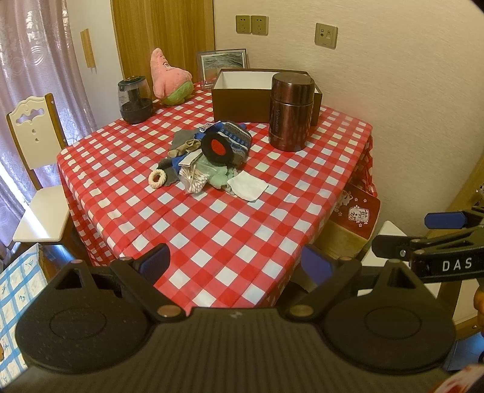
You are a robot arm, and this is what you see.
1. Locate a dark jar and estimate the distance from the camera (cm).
(135, 101), 69.5 centimeters
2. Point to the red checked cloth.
(212, 230)
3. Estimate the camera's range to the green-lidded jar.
not in frame
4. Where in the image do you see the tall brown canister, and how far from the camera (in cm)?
(290, 112), 51.5 centimeters
